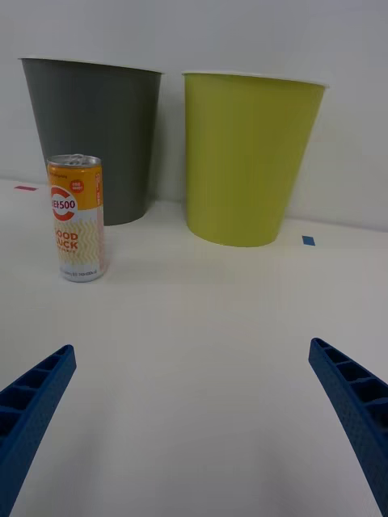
Input: Estimate the physical length of the orange-and-white can located at (76, 217) from the picture.
Output: 14.1 cm
Input: Where along the depth axis is the light green bin located at (247, 156), counting from the camera?
Output: 41.7 cm
Input: Measure the width of the orange-and-white can located at (76, 217) from the image.
Output: 5.0 cm
Input: Which one is deeper in the image, the gray bin located at (90, 136) or the orange-and-white can located at (76, 217)?
Output: the gray bin
